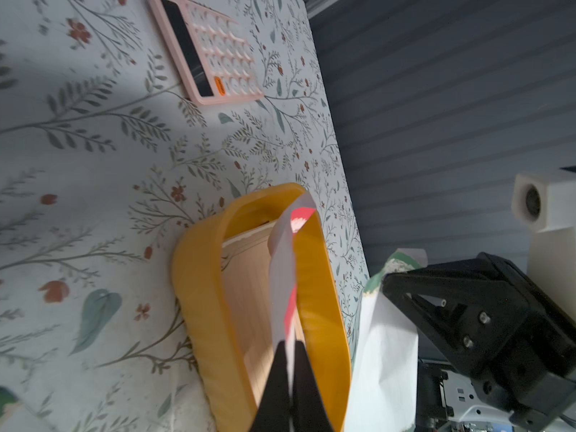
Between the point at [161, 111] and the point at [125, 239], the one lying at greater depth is the point at [161, 111].
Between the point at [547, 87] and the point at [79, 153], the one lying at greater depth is the point at [547, 87].
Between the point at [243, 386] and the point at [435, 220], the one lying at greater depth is the point at [435, 220].
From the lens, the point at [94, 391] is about 137 mm away.
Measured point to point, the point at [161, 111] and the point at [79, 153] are 71 mm apart.
